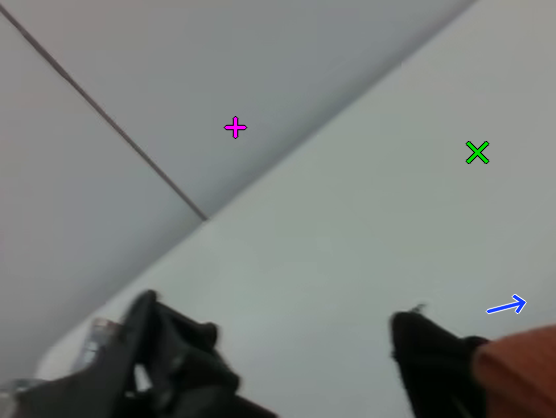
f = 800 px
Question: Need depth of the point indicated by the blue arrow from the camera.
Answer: Maybe 0.448 metres.

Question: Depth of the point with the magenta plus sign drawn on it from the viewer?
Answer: 0.701 metres from the camera.

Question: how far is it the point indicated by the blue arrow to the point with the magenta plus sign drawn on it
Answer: About 0.333 metres.

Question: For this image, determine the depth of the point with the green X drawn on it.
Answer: Its depth is about 0.554 metres.

